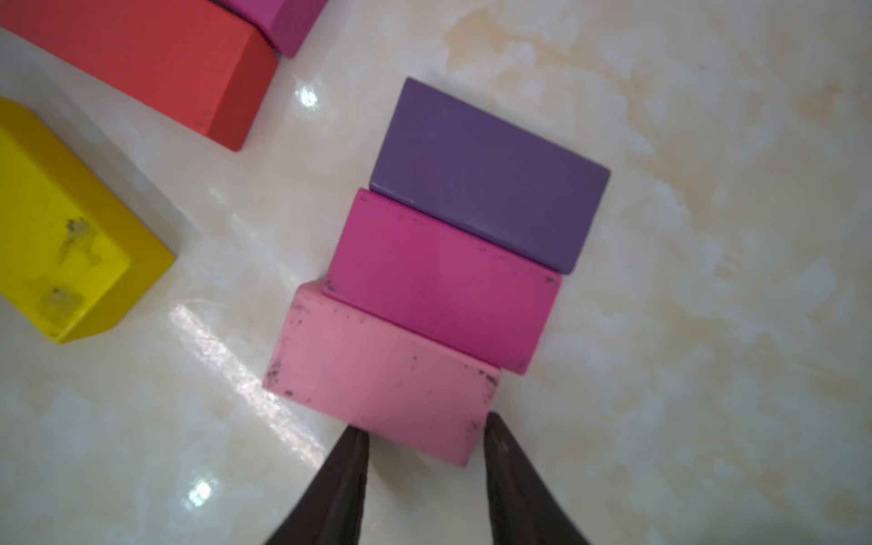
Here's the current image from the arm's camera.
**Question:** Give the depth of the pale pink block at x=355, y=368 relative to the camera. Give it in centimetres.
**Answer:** 8.1

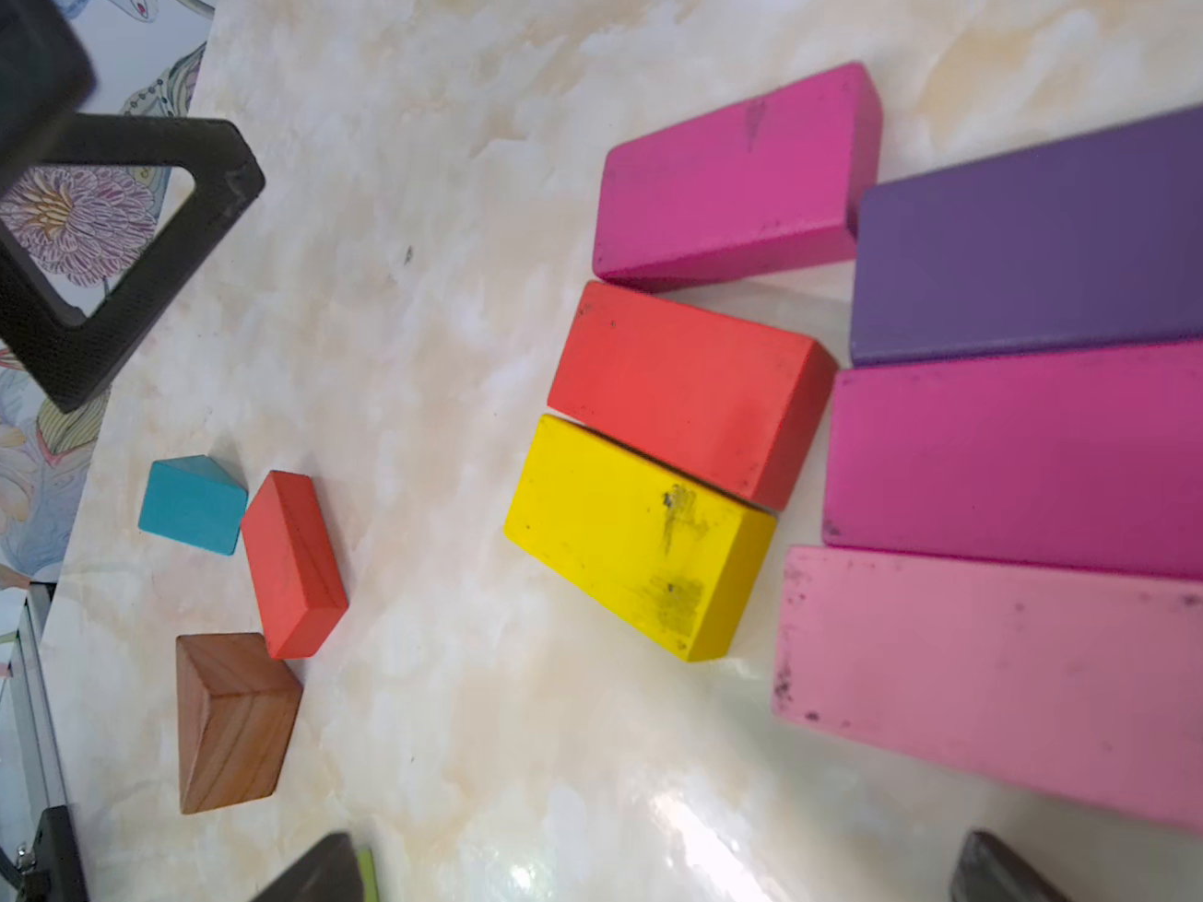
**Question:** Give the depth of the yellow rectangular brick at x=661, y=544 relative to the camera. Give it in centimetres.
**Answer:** 12.4

